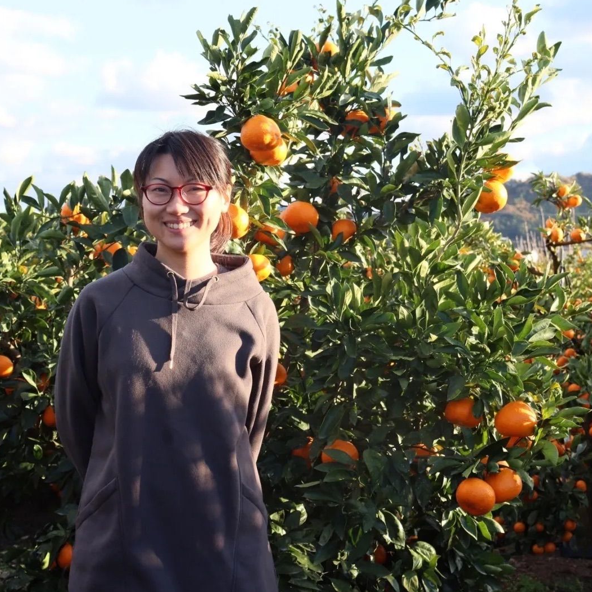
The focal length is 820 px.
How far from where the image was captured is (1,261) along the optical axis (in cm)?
283

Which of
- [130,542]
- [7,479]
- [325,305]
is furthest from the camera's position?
[7,479]

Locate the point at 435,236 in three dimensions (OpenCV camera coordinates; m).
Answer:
(0.45, -0.19, 2.63)

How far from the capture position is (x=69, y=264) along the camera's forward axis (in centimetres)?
272

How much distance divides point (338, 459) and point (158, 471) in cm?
79

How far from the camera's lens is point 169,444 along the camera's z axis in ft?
5.21

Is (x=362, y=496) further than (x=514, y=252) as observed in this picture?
No

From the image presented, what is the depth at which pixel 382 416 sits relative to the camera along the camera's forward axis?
2.47 metres

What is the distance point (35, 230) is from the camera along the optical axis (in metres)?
2.91

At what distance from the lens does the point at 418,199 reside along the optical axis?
254cm

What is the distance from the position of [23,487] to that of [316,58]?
1940 millimetres

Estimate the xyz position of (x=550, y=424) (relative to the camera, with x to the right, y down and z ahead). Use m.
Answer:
(0.73, 0.37, 2.36)

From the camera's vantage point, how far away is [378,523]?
2.26 m

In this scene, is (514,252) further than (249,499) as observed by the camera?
Yes

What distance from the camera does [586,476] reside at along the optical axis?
4.28 m

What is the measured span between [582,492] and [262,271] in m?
2.64

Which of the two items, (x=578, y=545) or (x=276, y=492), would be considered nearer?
(x=276, y=492)

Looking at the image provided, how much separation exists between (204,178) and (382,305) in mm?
855

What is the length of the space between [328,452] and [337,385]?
235 mm

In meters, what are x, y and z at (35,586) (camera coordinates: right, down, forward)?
(-0.88, 0.98, 2.77)

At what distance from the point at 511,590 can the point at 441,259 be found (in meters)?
2.17

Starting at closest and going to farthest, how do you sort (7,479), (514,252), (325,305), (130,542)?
(130,542) → (325,305) → (7,479) → (514,252)

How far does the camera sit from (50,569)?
2.74 meters
